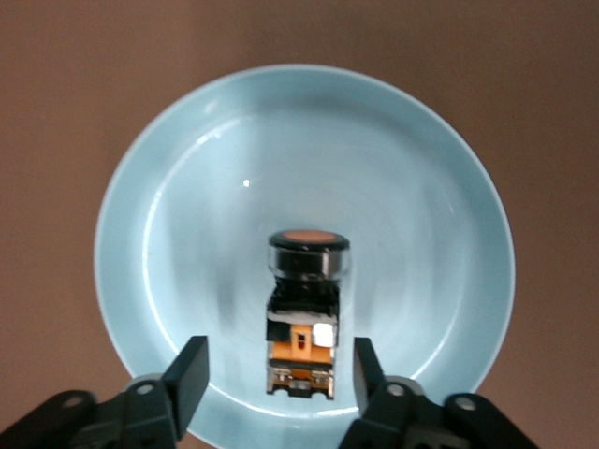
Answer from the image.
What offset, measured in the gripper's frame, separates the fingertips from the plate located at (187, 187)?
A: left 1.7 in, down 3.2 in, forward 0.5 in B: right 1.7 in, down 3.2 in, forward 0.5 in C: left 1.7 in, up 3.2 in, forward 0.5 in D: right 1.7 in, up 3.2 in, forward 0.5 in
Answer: C
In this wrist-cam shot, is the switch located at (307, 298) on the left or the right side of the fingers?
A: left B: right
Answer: B
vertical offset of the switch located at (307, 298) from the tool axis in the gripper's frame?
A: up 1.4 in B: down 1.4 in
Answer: A
